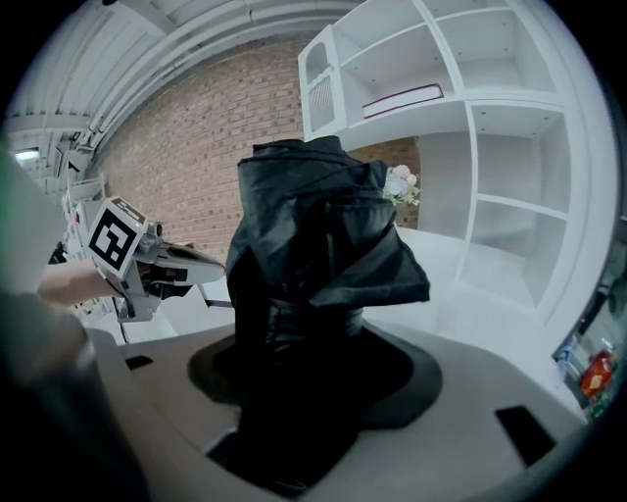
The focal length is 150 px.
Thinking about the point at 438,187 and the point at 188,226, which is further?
the point at 188,226

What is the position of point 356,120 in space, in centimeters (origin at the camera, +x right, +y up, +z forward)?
(15.7, 49.6, 45.0)

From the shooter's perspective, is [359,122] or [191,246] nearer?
[359,122]

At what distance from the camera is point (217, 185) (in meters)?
1.007

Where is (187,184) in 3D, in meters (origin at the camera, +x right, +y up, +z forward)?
(-1.116, 0.570, 1.001)

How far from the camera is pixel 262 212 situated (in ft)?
0.228

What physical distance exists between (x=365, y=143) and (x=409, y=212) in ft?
2.123

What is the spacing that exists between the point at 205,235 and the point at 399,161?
1.726 metres

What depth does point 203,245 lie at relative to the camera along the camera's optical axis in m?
1.226

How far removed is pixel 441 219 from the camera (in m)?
0.760

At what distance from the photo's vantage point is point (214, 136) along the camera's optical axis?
85.9 centimetres

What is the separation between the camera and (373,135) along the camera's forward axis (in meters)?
0.528

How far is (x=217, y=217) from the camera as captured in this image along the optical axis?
1114 mm

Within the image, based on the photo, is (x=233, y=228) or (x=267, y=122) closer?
(x=267, y=122)

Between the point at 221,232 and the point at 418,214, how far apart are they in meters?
1.635

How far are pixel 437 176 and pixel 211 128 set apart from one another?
1.695m

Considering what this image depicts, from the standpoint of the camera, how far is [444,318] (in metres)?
0.224

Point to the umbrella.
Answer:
(313, 225)
